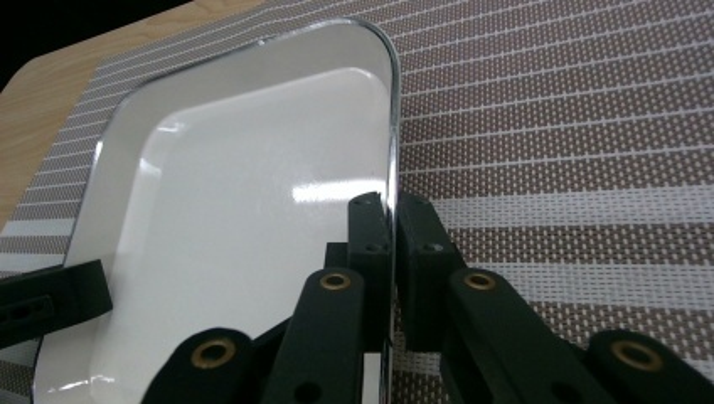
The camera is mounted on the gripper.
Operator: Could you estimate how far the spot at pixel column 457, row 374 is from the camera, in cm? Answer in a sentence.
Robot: The distance between the lens and the spot at pixel column 457, row 374 is 6.8 cm.
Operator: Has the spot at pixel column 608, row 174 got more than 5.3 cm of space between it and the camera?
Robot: Yes
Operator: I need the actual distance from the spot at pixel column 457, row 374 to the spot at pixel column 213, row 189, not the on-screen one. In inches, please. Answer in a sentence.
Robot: Measured point to point, the spot at pixel column 457, row 374 and the spot at pixel column 213, row 189 are 5.6 in apart.
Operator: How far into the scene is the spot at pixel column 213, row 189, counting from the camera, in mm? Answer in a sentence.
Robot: Seen from the camera, the spot at pixel column 213, row 189 lies at a depth of 175 mm.
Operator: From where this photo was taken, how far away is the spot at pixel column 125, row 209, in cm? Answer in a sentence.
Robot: Looking through the camera, the spot at pixel column 125, row 209 is about 18.9 cm away.
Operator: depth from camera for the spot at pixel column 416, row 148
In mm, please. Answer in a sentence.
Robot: The spot at pixel column 416, row 148 sits 142 mm from the camera.
